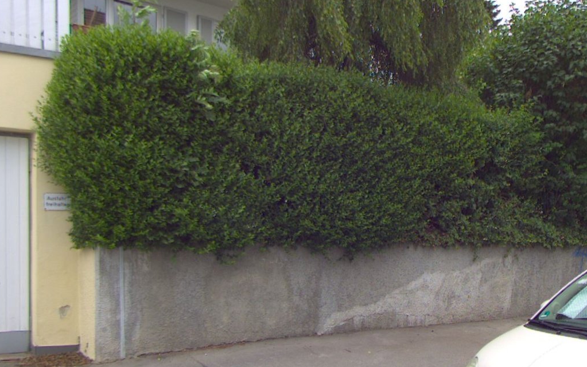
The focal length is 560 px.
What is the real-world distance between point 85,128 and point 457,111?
16.2 ft

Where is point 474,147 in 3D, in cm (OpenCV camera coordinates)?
(262, -52, 807)

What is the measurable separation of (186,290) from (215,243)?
61 cm

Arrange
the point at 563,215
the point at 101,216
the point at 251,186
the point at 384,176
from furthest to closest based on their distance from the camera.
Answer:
the point at 563,215 > the point at 384,176 > the point at 251,186 > the point at 101,216

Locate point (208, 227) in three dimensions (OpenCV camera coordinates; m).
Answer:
(-0.98, 0.49, 6.63)

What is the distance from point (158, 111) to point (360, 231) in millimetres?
2845

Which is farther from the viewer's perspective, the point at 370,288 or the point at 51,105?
the point at 370,288

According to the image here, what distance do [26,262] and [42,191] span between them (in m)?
0.84

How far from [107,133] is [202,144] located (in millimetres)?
999

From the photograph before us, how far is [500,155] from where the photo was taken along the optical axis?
27.5 ft

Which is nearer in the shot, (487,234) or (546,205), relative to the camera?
(487,234)

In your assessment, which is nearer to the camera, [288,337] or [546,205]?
[288,337]

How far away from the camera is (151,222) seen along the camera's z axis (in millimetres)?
6381

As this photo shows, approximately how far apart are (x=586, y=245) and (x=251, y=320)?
6.28 meters

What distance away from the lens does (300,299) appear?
23.6 feet

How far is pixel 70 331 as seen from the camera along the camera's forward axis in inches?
268

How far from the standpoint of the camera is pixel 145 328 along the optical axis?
637cm

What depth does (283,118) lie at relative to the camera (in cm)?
703

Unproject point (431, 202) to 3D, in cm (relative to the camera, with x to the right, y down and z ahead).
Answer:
(201, 26, 806)

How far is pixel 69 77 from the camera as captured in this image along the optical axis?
6194mm

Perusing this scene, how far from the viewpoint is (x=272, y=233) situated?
7027mm

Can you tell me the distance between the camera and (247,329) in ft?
22.6

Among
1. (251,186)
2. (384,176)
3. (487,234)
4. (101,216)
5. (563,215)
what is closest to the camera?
(101,216)
